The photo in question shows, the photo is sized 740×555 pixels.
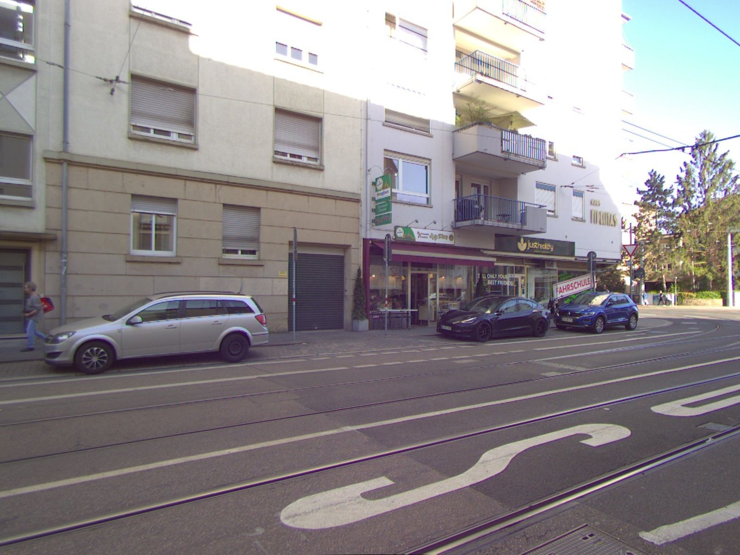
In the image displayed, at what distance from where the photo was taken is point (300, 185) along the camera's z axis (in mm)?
15275

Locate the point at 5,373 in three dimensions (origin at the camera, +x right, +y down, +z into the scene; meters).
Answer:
(-6.62, 1.68, 8.41)

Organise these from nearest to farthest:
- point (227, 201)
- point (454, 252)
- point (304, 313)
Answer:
point (227, 201) → point (304, 313) → point (454, 252)

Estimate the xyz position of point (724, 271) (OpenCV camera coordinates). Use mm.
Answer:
(40926, -647, 51641)

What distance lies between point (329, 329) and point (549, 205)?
543 inches

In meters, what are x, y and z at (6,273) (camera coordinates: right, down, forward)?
(-9.19, -0.10, 11.71)

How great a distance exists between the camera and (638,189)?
59.0m

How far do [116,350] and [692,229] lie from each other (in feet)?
243

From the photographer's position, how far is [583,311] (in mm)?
17461

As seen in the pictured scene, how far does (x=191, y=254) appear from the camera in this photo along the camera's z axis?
44.5 feet

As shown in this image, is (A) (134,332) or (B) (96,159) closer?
(A) (134,332)

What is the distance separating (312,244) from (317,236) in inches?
17.7

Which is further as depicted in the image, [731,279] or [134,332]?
[731,279]

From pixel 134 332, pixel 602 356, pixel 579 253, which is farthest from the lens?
pixel 579 253

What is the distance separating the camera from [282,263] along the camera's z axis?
49.6 feet

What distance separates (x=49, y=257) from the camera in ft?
38.5

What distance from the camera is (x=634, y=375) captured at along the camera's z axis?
7666mm

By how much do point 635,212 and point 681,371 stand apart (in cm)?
5813

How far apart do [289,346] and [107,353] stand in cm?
435

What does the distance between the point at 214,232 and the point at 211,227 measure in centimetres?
16

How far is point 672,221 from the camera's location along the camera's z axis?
54606mm

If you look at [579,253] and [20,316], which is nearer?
[20,316]

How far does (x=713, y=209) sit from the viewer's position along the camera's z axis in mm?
53200
